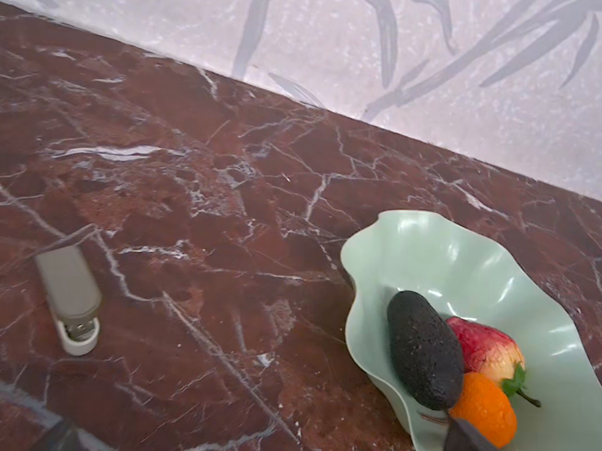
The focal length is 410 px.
If the fruit bowl at (x=412, y=250) were dragged vertically to the bottom of the photo, would the bottom-right quarter contain it?
Yes.
Which half of the picture would contain the dark avocado, right or left, after a flip that keeps the left and right edges where they are?
Right.
